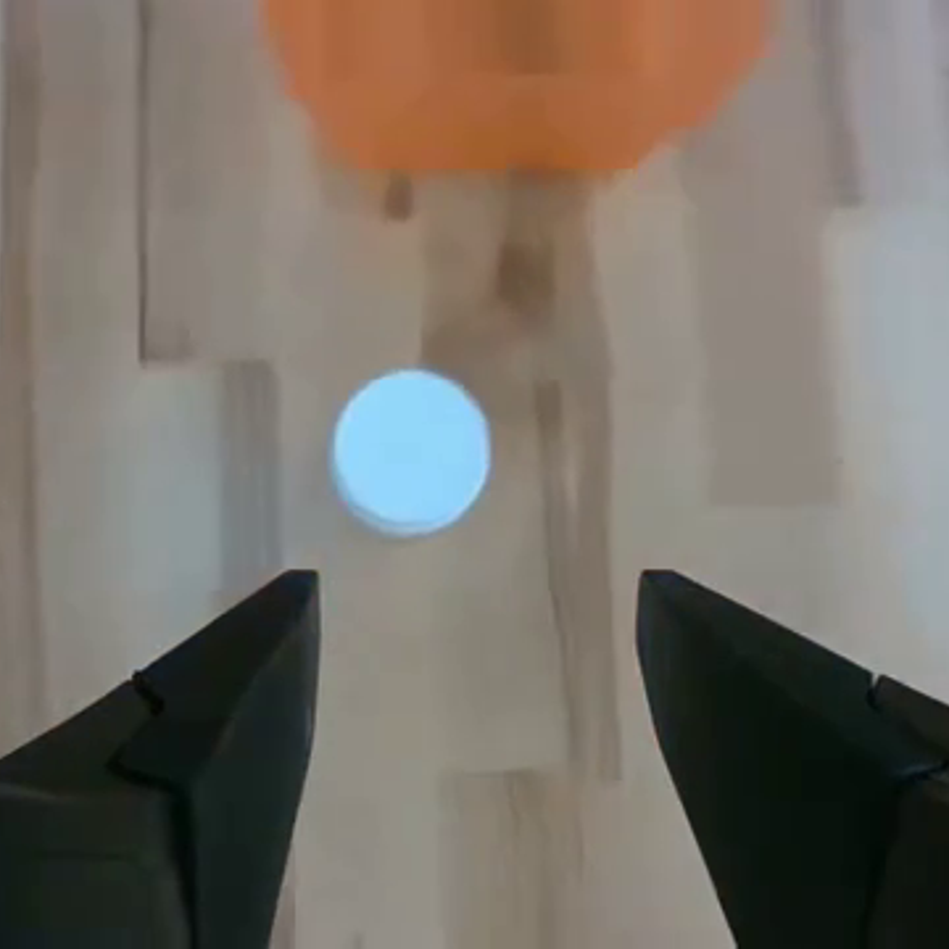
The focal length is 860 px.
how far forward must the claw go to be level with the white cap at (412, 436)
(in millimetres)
About 97mm, forward only.
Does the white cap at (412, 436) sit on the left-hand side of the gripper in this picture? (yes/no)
yes
